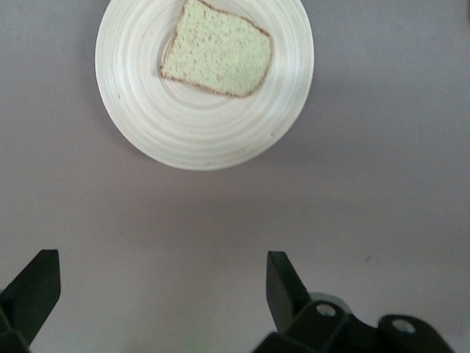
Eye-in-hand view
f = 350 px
Q: Which is the narrower of the two in the real world, the bread located at (220, 53) or the plate located at (189, 128)?
A. the bread
B. the plate
A: A
Q: From the bread located at (220, 53) to the plate located at (189, 128): what is the 3D move in camera-relative left/right, up/down and forward/back?
A. 43 millimeters right, 104 millimeters down, 36 millimeters forward
B. 43 millimeters left, 104 millimeters down, 36 millimeters forward
C. 43 millimeters left, 104 millimeters up, 36 millimeters forward
D. 43 millimeters right, 104 millimeters up, 36 millimeters forward
A: B
